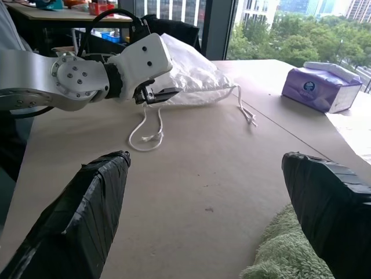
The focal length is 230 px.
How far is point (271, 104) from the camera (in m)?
0.468
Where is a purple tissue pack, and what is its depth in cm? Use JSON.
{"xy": [323, 87], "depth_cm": 43.9}
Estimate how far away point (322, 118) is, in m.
0.428
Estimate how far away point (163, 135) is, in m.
0.327
